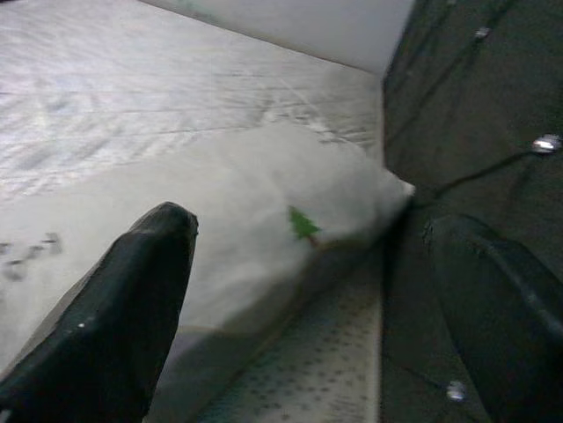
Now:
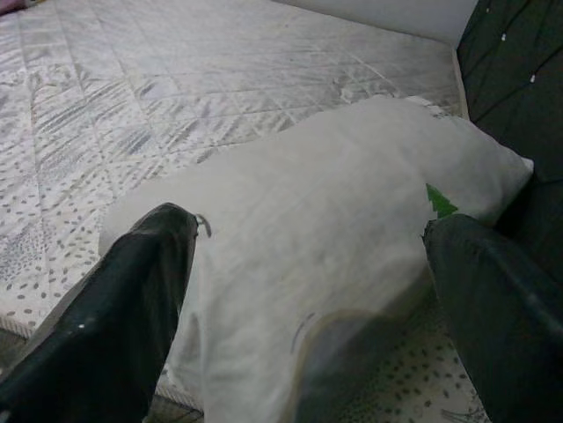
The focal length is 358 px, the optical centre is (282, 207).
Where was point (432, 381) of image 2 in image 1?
[294, 395]
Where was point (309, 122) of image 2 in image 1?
[199, 145]
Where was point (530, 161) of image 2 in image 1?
[411, 185]
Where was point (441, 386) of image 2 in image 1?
[301, 400]
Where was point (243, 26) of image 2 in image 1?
[177, 48]
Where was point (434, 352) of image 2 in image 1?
[302, 367]
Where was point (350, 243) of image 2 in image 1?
[197, 262]
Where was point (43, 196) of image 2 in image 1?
out of view
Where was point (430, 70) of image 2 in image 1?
[354, 97]
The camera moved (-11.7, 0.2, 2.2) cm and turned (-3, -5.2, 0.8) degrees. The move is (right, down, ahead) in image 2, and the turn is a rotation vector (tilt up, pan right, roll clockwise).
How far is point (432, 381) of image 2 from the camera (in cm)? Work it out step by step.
In image 1: (294, 395)
Lens distortion: small
Corrected for the turn = (294, 395) rotated by (3, 5.2, -0.8) degrees = (328, 373)
Disparity in x = 328 - 432 = -104 px
Pixels from centre = 328 - 282 = 46 px
Depth = (focal length · move right - pixels from centre · move ahead) / disparity = (358 · (-11.7) - 46 · 2.2) / (-104) = (-4188.6 - 101.2) / (-104) = -4289.8 / (-104) = 41.2 cm
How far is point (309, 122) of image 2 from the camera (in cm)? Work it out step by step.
In image 1: (199, 145)
Lens distortion: small
Corrected for the turn = (199, 145) rotated by (3, 5.2, -0.8) degrees = (231, 128)
Disparity in x = 231 - 309 = -78 px
Pixels from centre = 231 - 282 = -51 px
Depth = (focal length · move right - pixels from centre · move ahead) / disparity = (358 · (-11.7) - (-51) · 2.2) / (-78) = (-4188.6 - (-112.2)) / (-78) = -4076.4 / (-78) = 52.3 cm
